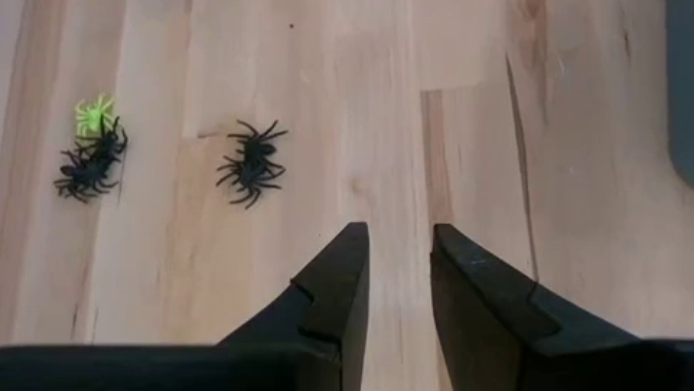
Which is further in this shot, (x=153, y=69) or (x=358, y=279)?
(x=153, y=69)

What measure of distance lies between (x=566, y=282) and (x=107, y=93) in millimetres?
264

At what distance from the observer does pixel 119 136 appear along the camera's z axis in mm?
265

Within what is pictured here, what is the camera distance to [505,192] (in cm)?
21.1

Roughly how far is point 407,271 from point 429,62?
0.104 m

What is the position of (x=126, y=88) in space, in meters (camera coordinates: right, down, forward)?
(-0.128, -0.062, 0.273)

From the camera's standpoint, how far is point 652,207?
196 millimetres

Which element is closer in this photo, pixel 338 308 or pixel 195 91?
pixel 338 308

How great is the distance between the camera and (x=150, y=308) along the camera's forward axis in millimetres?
240

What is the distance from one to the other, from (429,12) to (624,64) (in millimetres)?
98

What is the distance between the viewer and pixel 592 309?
0.194 metres

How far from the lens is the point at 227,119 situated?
0.829 ft

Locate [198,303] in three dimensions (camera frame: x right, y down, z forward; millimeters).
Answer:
(-72, 52, 234)

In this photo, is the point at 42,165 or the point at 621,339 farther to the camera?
the point at 42,165

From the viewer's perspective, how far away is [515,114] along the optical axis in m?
0.218

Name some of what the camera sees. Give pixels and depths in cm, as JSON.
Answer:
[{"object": "lone black spider", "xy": [250, 160], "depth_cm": 24.3}]

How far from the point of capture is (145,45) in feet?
0.908

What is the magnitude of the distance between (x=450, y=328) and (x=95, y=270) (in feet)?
0.727
